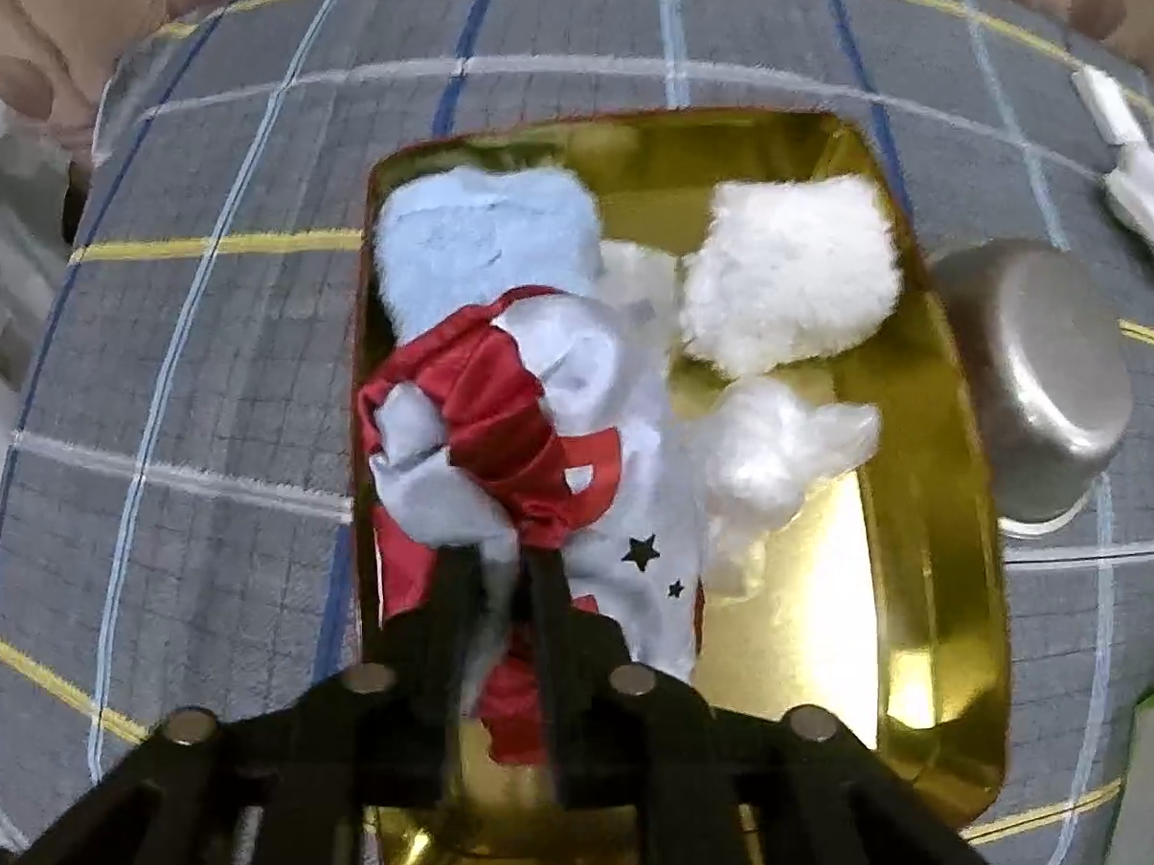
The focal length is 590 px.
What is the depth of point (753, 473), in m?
0.14
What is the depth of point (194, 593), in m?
0.20
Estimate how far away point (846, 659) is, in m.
0.15
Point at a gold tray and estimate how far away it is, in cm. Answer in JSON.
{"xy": [876, 616], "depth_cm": 15.6}
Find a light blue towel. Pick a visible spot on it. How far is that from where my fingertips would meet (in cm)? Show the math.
Where the fingertips would meet: pixel (495, 557), depth ≈ 13.1 cm
Light blue towel: pixel (461, 236), depth ≈ 17.4 cm
Forward = object depth − fingertip depth = 17.4 − 13.1 = 4.3 cm
Right of the fingertips ≈ -1.0 cm
Down from the fingertips ≈ -8.6 cm
Straight-line distance = √(forward² + right² + down²) = √(4.3² + (-1.0)² + (-8.6)²) = 9.7 cm
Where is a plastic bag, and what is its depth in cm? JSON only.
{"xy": [764, 448], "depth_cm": 14.6}
